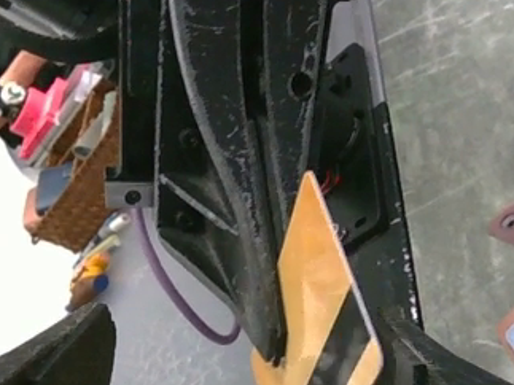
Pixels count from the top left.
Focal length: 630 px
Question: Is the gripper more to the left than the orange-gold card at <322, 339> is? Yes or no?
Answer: yes

